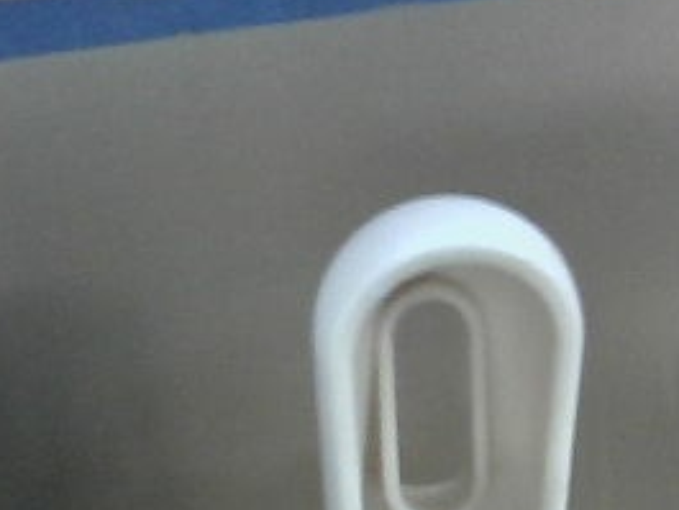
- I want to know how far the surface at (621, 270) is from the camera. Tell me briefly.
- The surface at (621, 270) sits about 23 cm away.
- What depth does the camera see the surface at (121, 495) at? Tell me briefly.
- Roughly 23 cm.
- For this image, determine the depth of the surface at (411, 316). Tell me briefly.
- Estimated at 22 cm.
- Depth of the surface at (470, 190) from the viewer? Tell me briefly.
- The depth is 23 cm.
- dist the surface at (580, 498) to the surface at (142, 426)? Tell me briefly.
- Around 9 cm, point to point.
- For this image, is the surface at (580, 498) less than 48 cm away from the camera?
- yes
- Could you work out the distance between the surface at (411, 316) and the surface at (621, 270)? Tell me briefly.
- It comes to 4 cm.
